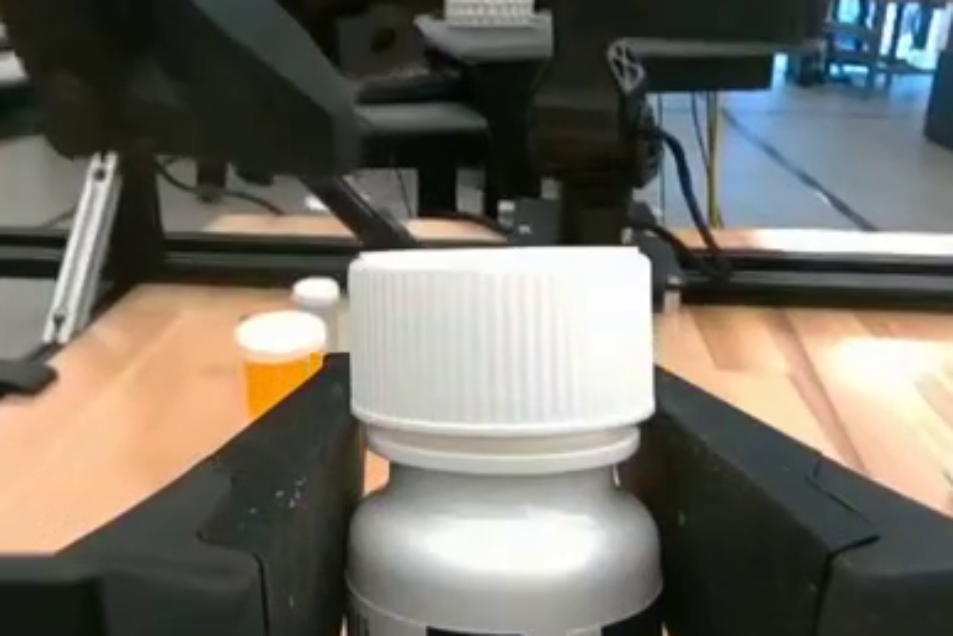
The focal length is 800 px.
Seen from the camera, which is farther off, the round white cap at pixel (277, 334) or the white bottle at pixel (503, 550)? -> The round white cap is the more distant one.
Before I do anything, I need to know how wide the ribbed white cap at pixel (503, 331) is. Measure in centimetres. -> I'd put it at 1.9 centimetres.
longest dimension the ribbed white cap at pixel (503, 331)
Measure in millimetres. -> 31 millimetres.
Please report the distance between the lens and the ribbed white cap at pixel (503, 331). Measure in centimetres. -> Around 7.7 centimetres.
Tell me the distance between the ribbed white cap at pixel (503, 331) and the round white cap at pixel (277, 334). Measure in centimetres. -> 33.9 centimetres or so.
